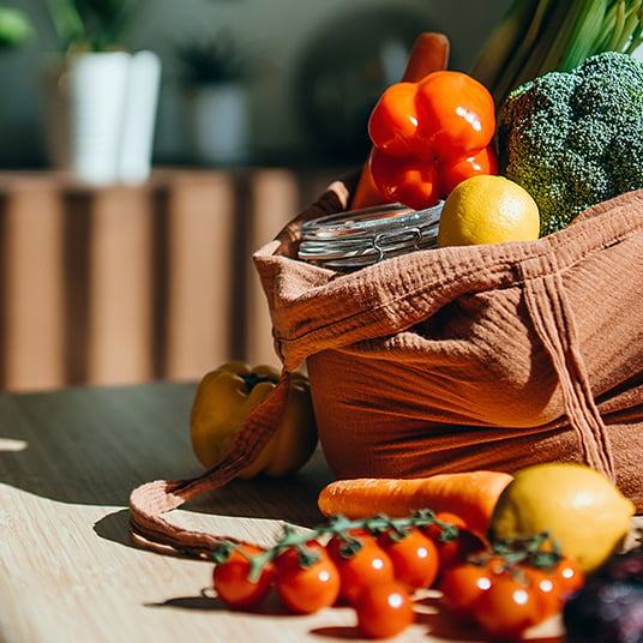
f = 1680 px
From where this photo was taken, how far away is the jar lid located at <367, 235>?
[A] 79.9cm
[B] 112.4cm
[B]
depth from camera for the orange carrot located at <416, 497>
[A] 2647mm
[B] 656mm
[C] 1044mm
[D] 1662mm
[C]
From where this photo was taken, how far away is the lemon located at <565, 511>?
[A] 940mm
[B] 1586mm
[A]
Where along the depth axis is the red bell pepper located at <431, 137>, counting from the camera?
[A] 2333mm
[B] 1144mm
[B]
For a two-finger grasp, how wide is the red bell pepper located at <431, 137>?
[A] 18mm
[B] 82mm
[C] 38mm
[B]
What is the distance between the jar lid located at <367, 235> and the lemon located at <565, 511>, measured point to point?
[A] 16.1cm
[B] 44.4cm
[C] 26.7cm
[C]
